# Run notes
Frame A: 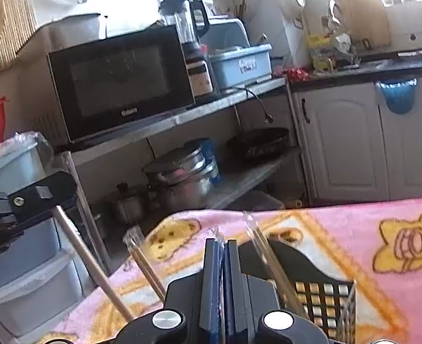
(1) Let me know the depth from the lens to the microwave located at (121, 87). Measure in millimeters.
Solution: About 933 mm.
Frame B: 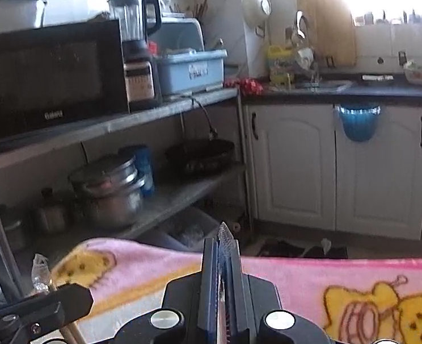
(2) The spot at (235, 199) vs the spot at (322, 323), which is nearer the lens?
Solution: The spot at (322, 323).
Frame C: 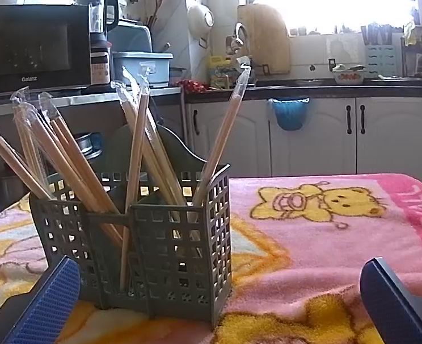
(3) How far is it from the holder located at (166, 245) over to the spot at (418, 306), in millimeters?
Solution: About 208 mm.
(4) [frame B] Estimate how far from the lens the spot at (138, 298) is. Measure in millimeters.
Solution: About 524 mm.
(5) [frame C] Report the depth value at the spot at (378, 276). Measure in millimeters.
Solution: About 95 mm.
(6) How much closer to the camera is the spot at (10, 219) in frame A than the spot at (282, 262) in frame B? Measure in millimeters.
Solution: 410 mm.
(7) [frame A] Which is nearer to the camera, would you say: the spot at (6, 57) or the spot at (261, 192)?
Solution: The spot at (6, 57).
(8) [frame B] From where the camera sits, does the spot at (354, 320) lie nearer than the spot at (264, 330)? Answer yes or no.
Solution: No.
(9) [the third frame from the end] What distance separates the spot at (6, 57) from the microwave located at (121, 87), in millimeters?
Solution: About 493 mm.
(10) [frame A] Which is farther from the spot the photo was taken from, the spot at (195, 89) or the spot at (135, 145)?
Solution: The spot at (135, 145).
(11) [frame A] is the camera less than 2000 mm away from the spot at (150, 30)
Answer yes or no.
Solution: Yes.
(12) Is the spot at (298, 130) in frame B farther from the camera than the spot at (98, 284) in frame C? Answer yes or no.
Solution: Yes.
